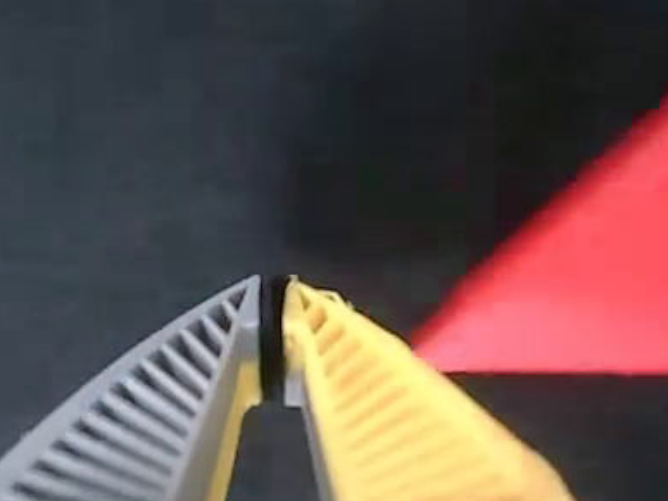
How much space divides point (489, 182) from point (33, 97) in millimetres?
75

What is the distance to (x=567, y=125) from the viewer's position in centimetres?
11.9

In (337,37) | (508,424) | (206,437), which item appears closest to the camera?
(206,437)

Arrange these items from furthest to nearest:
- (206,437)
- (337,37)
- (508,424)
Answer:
(508,424), (337,37), (206,437)

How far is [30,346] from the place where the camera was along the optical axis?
0.145 m

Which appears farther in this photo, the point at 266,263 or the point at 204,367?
the point at 266,263

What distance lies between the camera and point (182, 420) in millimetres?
95

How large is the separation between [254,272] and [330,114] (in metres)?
0.031

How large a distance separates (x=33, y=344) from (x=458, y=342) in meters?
0.077

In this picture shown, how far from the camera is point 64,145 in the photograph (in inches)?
5.09

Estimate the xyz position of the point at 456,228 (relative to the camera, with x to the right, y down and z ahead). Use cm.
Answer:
(2.0, -0.4, 12.8)

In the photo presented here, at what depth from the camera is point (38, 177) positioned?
0.132 metres

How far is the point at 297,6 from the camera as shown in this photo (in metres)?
0.116

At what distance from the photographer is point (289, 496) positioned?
0.153 metres

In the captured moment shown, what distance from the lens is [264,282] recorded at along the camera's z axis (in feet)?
0.442

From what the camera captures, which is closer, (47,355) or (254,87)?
(254,87)

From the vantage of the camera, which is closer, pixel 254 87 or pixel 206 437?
pixel 206 437

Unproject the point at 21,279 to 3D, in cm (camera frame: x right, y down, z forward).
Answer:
(-5.6, 0.5, 14.0)

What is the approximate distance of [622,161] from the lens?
12.0cm

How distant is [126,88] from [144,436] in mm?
58

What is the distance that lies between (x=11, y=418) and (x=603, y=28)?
0.126 metres

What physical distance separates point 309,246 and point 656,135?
5.6 cm

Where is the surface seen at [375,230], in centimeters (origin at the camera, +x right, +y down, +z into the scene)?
(0.7, -0.3, 12.9)
